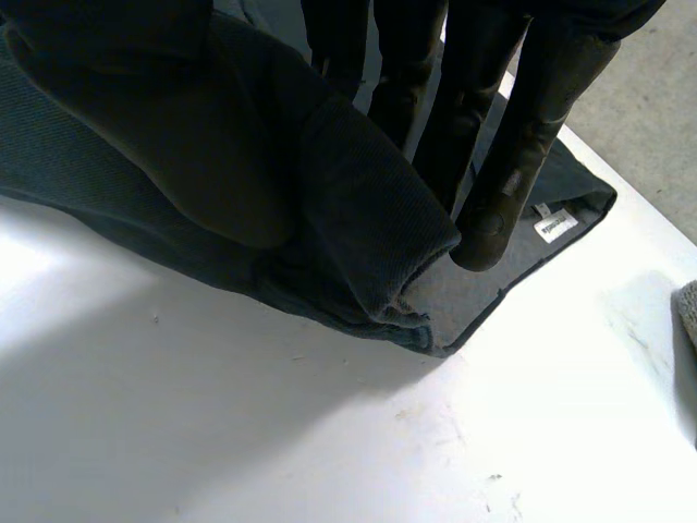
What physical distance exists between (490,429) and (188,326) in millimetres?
126

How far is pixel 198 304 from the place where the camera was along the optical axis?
144 mm

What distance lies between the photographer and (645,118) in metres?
0.56

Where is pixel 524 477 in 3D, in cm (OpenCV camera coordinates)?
(7.2, 8.8, 17.0)

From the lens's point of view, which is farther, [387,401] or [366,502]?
[387,401]

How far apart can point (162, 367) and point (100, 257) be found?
1.63 inches

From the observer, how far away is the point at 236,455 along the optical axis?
4.78 inches

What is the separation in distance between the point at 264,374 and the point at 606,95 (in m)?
0.63

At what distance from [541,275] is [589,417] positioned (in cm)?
9.5

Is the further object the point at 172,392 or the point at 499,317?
the point at 499,317

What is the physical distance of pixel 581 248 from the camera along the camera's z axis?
1.118 ft

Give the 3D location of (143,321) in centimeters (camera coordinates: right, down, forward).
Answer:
(-6.2, 2.0, 13.1)

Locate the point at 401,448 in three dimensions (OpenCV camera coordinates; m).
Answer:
(0.020, 0.067, 0.150)

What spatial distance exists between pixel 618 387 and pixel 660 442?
0.108 ft

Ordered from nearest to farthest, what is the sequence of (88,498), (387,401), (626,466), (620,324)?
(88,498) < (387,401) < (626,466) < (620,324)

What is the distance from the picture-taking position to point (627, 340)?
0.937ft

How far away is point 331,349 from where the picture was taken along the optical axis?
160mm

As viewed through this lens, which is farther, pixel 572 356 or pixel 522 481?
pixel 572 356

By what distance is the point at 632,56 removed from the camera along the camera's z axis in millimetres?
545

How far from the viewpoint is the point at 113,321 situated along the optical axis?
0.13 m

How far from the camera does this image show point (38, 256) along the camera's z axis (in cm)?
12.5

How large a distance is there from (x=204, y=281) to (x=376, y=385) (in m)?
0.07

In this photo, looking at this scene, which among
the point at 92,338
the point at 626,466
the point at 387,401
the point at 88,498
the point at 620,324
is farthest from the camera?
the point at 620,324
